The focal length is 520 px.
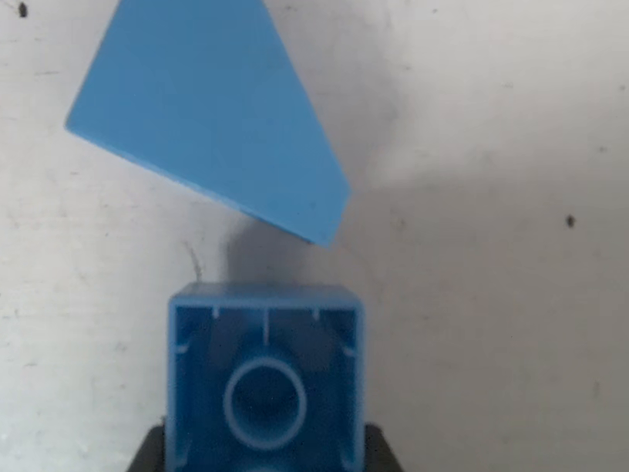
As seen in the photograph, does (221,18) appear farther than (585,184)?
No

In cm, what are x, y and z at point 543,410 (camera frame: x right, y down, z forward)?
(4.6, 3.2, 11.8)

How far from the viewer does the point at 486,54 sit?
0.116m

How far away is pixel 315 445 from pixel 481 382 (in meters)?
0.045

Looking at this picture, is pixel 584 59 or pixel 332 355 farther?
pixel 584 59

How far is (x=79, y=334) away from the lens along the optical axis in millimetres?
111

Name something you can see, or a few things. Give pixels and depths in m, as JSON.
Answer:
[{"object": "blue slope brick", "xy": [208, 85], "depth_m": 0.083}]

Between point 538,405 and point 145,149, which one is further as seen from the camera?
point 538,405

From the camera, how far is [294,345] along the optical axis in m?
0.088

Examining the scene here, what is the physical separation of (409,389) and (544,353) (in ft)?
0.095

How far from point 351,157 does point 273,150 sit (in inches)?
1.37

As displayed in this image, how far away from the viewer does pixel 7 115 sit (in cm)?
10.9

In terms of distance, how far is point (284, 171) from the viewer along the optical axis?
84 mm

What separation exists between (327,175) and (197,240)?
41 millimetres

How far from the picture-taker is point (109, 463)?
0.112m

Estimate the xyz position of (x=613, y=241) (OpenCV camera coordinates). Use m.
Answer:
(0.063, 0.000, 0.119)

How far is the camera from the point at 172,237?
0.369 feet

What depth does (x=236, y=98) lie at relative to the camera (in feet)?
0.273
